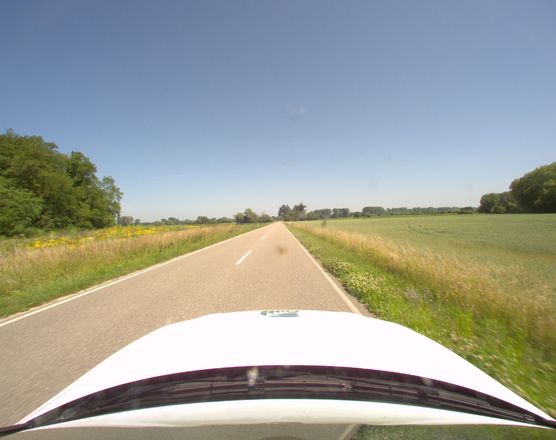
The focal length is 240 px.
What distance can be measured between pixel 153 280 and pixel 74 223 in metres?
67.8

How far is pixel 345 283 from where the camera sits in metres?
5.42

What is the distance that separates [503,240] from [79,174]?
77.5m

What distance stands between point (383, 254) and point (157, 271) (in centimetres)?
737

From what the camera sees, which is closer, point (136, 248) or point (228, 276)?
point (228, 276)

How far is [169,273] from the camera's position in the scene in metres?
7.36

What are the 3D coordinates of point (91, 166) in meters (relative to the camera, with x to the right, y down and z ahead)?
(-44.99, -12.77, 57.58)

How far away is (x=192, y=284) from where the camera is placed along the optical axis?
5.76 m

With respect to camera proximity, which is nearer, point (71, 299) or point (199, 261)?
point (71, 299)

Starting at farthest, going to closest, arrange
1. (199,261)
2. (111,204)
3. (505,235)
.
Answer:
(111,204) → (505,235) → (199,261)

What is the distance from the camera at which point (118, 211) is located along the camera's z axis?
73179mm

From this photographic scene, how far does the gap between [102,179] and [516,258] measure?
8509 centimetres

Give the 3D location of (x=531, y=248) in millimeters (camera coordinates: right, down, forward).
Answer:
(14960, 1649, 14256)

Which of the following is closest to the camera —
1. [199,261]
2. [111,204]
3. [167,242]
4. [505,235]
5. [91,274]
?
[91,274]

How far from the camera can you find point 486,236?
2033 cm

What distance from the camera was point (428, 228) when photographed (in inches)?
1244

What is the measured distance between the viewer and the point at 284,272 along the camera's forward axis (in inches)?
277

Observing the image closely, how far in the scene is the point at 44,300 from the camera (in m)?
4.82

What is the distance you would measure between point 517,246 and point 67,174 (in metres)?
64.5

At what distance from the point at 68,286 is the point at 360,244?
390 inches

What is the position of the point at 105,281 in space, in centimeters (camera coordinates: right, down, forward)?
(-471, 167, 655)

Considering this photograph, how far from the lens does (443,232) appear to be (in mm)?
26708

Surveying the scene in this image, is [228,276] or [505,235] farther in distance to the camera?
[505,235]
